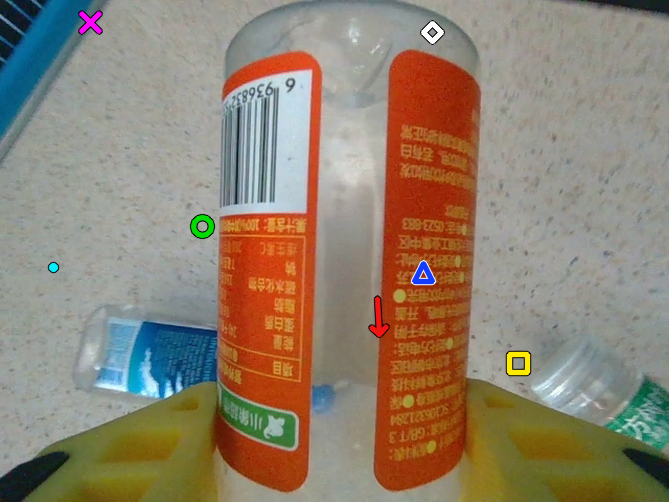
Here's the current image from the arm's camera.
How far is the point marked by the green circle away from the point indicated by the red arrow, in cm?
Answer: about 26.9 centimetres
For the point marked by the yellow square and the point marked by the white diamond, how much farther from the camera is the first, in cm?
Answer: about 16.0 centimetres
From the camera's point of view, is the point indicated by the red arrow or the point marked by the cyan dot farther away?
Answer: the point marked by the cyan dot
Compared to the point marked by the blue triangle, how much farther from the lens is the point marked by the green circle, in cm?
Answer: about 24.1 centimetres
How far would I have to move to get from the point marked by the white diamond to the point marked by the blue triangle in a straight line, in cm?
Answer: about 4.2 centimetres
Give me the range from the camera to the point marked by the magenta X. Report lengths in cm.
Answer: about 45.9 centimetres
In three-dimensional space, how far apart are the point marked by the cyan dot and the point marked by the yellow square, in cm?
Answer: about 35.9 centimetres
